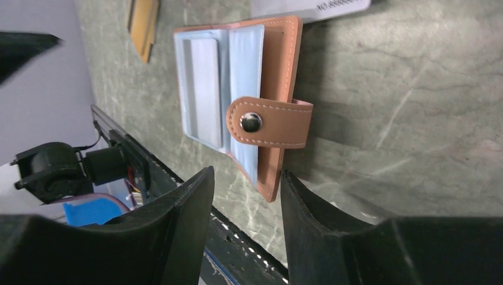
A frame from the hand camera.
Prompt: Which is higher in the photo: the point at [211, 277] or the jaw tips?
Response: the jaw tips

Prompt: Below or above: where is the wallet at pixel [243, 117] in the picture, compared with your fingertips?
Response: above

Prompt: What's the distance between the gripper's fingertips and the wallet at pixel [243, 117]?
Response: 4.1 centimetres

